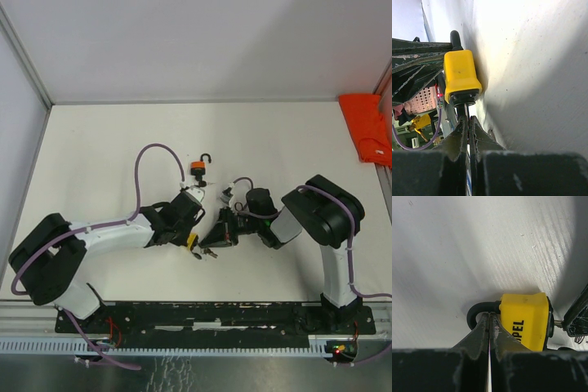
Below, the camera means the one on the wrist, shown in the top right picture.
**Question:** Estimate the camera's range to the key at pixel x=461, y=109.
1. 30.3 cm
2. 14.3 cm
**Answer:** 2

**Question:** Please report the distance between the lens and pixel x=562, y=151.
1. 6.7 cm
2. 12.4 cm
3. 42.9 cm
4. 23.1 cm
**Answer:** 1

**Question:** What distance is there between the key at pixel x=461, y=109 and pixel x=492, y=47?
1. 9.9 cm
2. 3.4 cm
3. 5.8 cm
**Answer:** 3

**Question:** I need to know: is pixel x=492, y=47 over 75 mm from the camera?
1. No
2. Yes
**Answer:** 2

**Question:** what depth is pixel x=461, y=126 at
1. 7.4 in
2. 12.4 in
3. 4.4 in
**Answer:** 3

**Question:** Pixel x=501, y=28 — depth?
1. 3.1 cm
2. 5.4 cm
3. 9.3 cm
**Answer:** 3

